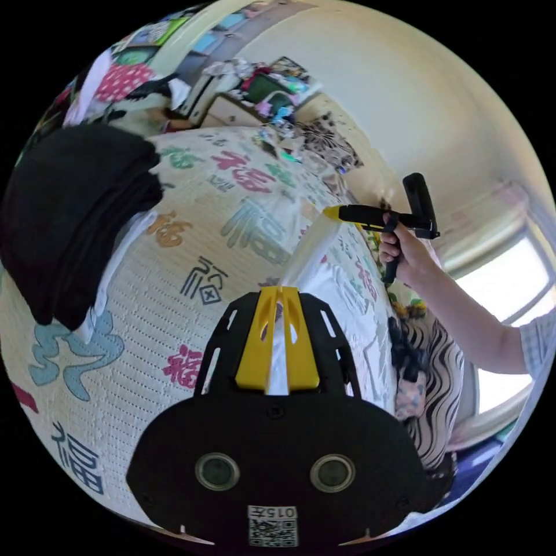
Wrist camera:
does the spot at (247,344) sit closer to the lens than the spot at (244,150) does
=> yes
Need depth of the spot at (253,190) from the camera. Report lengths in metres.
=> roughly 0.405 m
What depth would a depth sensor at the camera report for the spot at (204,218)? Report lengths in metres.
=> roughly 0.261 m
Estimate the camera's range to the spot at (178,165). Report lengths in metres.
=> roughly 0.269 m
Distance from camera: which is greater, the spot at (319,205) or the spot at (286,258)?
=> the spot at (319,205)
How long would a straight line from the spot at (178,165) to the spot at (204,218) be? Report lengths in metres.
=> roughly 0.182 m
